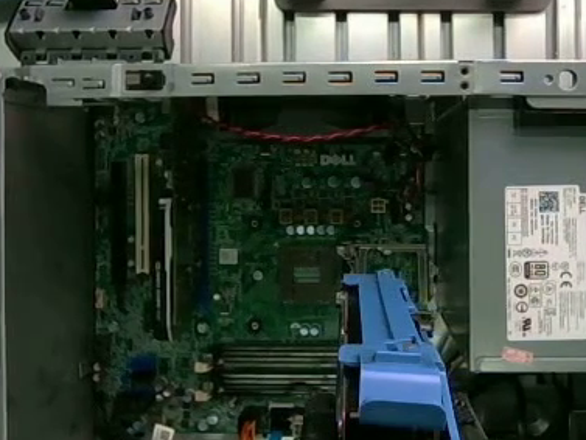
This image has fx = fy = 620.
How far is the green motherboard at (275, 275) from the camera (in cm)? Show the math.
True size ≈ 24.2 cm
Endpoints: (96, 277), (427, 275)
Apparent size = √((427 − 96)² + (277 − 275)²) = 331 px
Depth = focal length × true size ÷ apparent size = 620 × 24.2 ÷ 331 = 45.3 cm
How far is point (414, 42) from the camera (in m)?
0.462
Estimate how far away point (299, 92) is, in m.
0.293
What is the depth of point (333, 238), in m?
0.448
